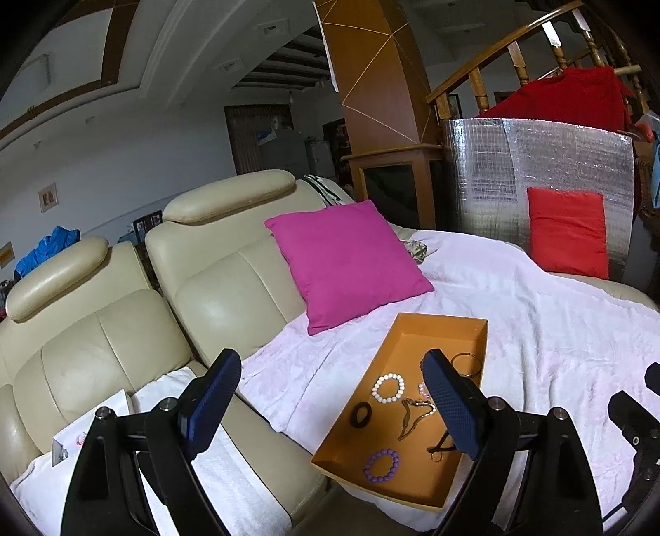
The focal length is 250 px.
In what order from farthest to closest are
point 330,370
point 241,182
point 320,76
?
1. point 320,76
2. point 241,182
3. point 330,370

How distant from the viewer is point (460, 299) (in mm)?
636

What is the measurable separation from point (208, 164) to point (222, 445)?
4452 mm

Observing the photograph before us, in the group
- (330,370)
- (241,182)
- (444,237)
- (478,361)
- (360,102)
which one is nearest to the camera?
(478,361)

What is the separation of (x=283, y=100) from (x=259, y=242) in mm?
5194

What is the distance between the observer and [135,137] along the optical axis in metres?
2.575

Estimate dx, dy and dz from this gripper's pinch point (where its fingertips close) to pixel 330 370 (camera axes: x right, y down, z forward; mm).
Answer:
(3, 154, 392)

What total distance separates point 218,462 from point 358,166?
1.288m

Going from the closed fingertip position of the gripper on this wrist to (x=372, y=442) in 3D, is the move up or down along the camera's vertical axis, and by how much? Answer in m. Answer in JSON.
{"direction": "down", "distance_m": 0.223}

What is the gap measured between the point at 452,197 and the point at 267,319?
3.506ft

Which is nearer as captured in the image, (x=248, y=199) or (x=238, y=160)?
(x=248, y=199)

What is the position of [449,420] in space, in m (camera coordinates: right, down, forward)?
(0.047, 0.053, 0.080)

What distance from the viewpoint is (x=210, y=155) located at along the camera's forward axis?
363.6cm

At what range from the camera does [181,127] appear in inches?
122.12

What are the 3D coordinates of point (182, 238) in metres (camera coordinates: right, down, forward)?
(-0.460, -0.138, 0.689)

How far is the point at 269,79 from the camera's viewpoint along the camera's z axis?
3344mm

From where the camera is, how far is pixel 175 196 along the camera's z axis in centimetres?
335.5

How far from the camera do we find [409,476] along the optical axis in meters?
0.275

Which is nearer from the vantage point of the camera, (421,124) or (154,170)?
(421,124)

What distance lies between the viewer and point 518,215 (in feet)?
3.071

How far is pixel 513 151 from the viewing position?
80.7cm

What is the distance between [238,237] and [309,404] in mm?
561

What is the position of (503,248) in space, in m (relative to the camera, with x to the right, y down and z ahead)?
(0.620, -0.125, 0.742)

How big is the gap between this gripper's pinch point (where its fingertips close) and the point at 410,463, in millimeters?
312

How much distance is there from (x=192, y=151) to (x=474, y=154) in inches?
164.13

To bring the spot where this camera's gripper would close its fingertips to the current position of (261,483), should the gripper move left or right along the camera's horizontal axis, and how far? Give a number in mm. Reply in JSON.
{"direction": "left", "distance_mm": 111}

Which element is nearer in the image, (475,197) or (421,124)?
(421,124)
